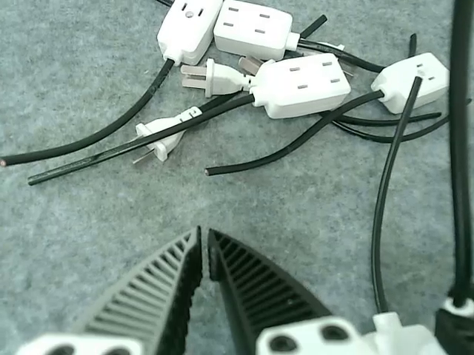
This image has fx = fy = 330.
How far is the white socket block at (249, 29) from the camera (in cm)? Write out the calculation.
True size: about 5.7 cm
Edges: (216, 23), (298, 40)
Size in the image = sqrt((298 - 216)^2 + (40 - 23)^2) = 84 px
Distance from the camera = focal length * true size / size in the image = 330 * 5.7 / 84 = 22.4 cm
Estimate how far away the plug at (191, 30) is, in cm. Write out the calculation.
True size: about 3.4 cm
Edges: (162, 22), (212, 36)
Size in the image = sqrt((212 - 162)^2 + (36 - 22)^2) = 52 px
Distance from the camera = focal length * true size / size in the image = 330 * 3.4 / 52 = 21.6 cm
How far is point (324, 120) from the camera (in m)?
0.209
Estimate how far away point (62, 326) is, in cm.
15.3
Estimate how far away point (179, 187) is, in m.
0.191
